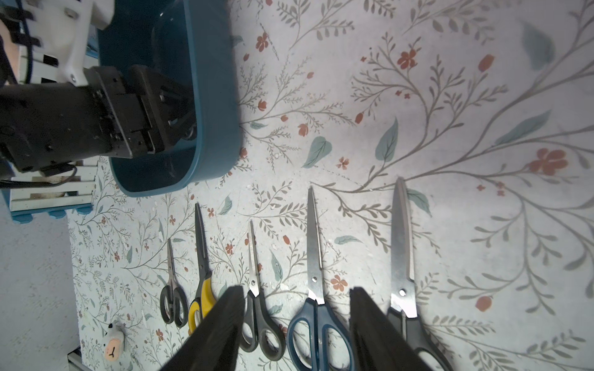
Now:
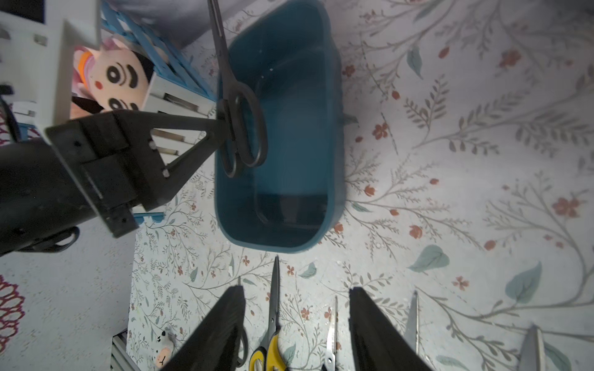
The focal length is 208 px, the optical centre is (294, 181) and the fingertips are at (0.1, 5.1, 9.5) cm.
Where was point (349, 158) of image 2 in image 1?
[241, 79]
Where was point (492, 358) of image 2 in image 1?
[374, 221]
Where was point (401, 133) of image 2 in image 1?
[278, 37]
